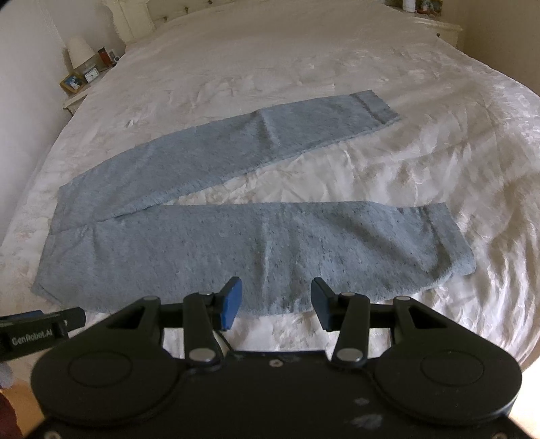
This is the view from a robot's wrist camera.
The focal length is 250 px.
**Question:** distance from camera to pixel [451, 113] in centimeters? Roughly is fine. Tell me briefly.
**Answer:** Looking through the camera, pixel [451, 113] is about 39 cm away.

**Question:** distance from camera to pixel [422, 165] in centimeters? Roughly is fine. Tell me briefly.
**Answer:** Looking through the camera, pixel [422, 165] is about 39 cm away.

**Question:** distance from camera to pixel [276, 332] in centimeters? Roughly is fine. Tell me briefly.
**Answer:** Looking through the camera, pixel [276, 332] is about 31 cm away.

